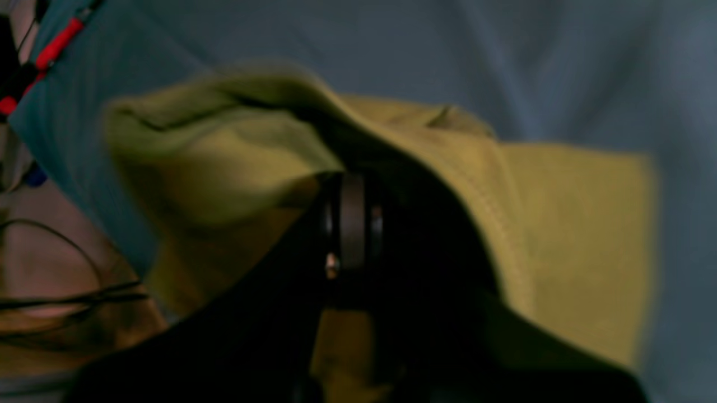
At what distance from the camera does the spot at pixel (x=647, y=285) appear, in m? Answer: 0.121
Depth comparison between the spot at pixel (x=387, y=15) and the spot at pixel (x=618, y=130): which is farther? Answer: spot at pixel (x=387, y=15)
which one is more distant the spot at pixel (x=64, y=140) or the spot at pixel (x=608, y=153) Answer: spot at pixel (x=64, y=140)
How much distance separates the camera from the spot at pixel (x=636, y=284), in m? Answer: 0.120
Does the spot at pixel (x=700, y=130) sit beyond the 0.2 meters mark from the camera? True or false? Answer: false
Estimate the real-world distance between the spot at pixel (x=387, y=15) and the spot at pixel (x=647, y=285). Give it in m. Answer: 0.203
